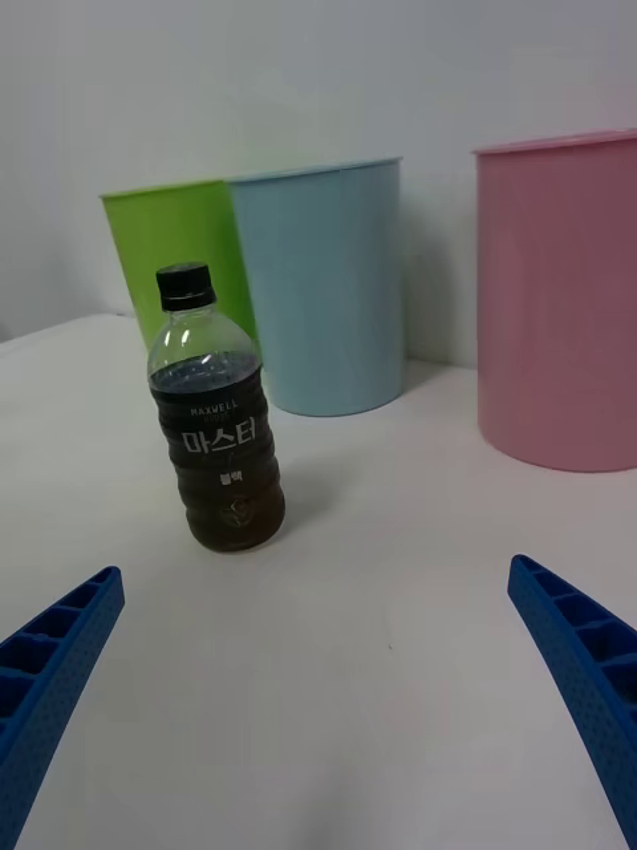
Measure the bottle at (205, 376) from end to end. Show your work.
True size ≈ 17.9 cm
Endpoints: (186, 265), (235, 549)
Size in the image = sqrt((235 - 186)^2 + (549 - 265)^2) = 288 px
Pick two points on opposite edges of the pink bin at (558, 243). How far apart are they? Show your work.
True size ≈ 21.9 cm
Endpoints: (557, 140), (557, 468)
Size in the image = 468 - 140 = 328 px
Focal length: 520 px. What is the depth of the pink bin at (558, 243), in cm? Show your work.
Distance = focal length * true size / size in the image = 520 * 21.9 / 328 = 34.7 cm
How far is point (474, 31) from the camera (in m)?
0.44
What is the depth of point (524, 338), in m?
0.36
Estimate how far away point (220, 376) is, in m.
0.29
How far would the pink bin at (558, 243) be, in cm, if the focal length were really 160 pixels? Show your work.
Distance = focal length * true size / size in the image = 160 * 21.9 / 328 = 10.7 cm
